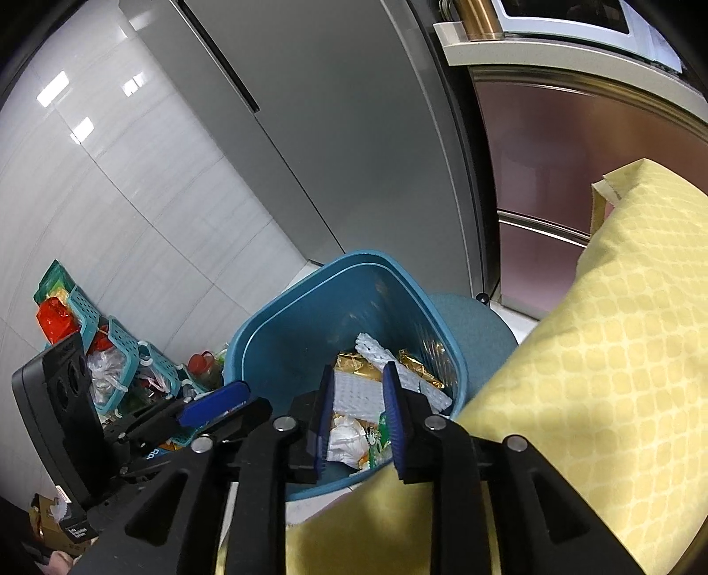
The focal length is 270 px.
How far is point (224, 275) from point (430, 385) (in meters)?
1.15

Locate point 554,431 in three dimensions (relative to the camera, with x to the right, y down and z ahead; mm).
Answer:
(77, 49, 76)

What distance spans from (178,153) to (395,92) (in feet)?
3.06

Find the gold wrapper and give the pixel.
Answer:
(421, 367)

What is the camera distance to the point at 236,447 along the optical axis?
0.07 metres

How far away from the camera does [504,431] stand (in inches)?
3.36

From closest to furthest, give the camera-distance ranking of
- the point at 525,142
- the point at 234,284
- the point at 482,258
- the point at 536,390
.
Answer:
the point at 536,390 < the point at 525,142 < the point at 482,258 < the point at 234,284

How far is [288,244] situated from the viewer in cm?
131.7

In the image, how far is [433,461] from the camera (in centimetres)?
6.8

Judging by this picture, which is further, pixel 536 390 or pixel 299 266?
pixel 299 266

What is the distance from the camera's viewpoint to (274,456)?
0.06 metres

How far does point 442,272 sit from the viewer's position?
0.72 m

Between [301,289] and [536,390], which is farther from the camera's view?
[301,289]

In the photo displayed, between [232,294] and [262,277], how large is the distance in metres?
0.17

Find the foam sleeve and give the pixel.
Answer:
(360, 395)

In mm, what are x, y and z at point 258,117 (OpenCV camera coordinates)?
(-272, -527, 591)

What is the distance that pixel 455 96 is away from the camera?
0.36 metres

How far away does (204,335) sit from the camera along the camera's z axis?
3.836 ft

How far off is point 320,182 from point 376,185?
21.0 centimetres

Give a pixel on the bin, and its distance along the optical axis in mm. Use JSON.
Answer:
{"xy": [275, 327], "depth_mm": 282}
